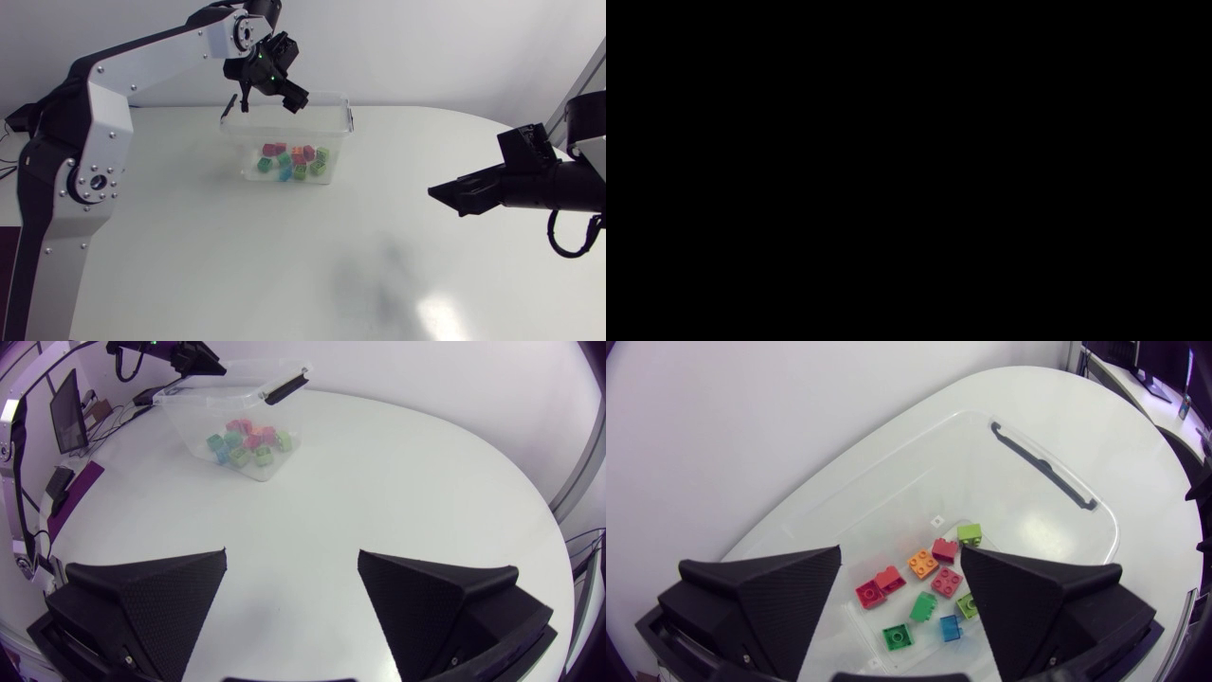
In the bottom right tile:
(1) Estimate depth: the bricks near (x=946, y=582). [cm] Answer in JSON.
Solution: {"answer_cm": 25.4}
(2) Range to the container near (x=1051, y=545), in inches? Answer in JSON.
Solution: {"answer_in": 10.2}
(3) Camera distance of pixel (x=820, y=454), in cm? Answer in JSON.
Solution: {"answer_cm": 45.1}
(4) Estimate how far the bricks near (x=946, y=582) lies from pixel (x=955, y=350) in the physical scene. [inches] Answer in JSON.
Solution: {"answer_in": 22.6}
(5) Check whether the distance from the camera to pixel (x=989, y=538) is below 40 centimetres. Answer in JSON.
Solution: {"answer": true}
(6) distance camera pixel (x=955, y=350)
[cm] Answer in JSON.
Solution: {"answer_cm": 48.5}
